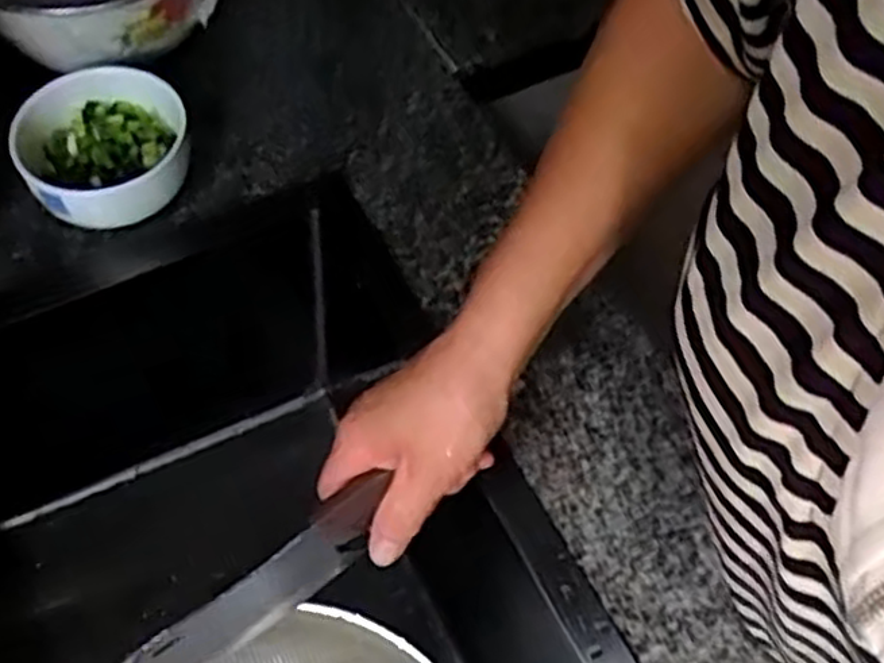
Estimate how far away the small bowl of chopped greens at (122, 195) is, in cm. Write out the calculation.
Opposite edges: (8, 148), (191, 148)
Physical size ≈ 11.5 cm
Size in pixels = 191 - 8 = 183 px
Focal length ≈ 900 px
Distance from the camera = focal length * physical size / size in pixels = 900 * 11.5 / 183 = 56.6 cm
